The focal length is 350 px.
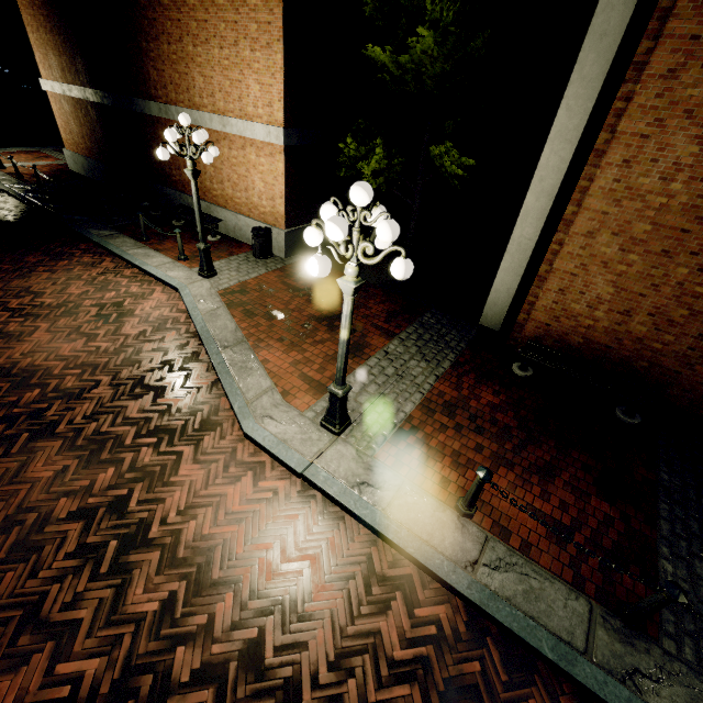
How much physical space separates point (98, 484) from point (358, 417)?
3807 mm

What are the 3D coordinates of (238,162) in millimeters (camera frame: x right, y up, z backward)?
(-3388, 5702, -10578)

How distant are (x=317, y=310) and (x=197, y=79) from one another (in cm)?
782

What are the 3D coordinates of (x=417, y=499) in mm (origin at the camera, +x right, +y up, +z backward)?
(925, -2056, -4891)

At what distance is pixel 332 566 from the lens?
4227mm

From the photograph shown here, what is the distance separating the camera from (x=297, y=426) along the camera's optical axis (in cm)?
570

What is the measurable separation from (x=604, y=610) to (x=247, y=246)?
38.7ft

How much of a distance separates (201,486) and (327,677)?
2.69m

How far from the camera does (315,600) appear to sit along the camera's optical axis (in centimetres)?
393

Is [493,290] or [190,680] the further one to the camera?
[493,290]

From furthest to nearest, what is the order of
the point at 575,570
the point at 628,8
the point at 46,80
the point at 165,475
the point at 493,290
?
the point at 46,80, the point at 493,290, the point at 628,8, the point at 165,475, the point at 575,570

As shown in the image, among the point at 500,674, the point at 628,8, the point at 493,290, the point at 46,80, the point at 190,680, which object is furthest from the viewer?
the point at 46,80

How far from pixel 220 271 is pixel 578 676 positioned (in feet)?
33.8

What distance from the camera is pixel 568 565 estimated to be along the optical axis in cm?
441

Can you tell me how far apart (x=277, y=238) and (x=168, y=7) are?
21.7 feet

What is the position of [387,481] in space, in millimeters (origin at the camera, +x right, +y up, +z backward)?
(514, -1875, -5062)

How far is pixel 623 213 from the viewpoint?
237 inches

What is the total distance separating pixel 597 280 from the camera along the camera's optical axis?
21.8ft

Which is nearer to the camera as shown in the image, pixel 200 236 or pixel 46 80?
pixel 200 236

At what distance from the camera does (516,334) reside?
8156 millimetres

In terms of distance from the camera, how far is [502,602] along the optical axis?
13.0 ft

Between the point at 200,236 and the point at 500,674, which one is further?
the point at 200,236

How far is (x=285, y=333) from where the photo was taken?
7.82 meters
